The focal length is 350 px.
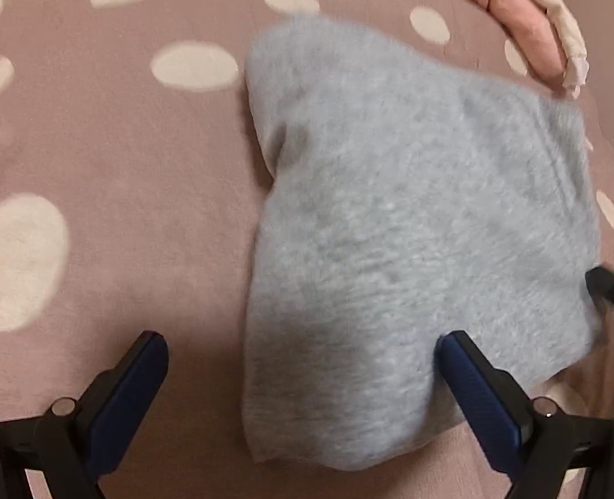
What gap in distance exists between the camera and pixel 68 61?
187mm

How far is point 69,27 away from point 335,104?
11.46 inches

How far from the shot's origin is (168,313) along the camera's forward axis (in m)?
0.128

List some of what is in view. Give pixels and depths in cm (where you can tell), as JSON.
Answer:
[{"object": "pink spotted bedspread", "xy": [82, 141], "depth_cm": 15.5}, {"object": "folded grey fleece garment", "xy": [419, 220]}]

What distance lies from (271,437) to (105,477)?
0.220 feet

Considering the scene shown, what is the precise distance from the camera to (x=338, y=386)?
0.314ft

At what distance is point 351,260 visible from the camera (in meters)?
0.106

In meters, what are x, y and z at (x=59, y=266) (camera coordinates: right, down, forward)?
(-0.109, 0.008, 0.122)

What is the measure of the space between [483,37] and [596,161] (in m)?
0.274

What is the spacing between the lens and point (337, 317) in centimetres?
10.2

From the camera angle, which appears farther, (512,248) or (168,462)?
(512,248)

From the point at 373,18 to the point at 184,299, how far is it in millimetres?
401

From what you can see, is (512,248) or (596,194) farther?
(596,194)

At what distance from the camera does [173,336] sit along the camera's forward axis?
124mm

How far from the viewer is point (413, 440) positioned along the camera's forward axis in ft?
0.319

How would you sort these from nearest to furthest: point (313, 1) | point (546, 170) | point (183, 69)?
1. point (546, 170)
2. point (183, 69)
3. point (313, 1)

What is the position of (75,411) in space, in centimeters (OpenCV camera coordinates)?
(-5.7, 4.1, 6.4)

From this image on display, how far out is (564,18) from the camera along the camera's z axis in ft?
1.129
